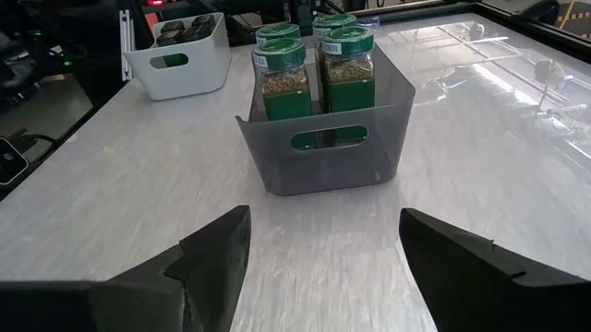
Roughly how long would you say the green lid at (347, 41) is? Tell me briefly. It comes to about 4.3 cm.
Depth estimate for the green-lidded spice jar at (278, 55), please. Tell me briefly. I'd say 24.7 cm.
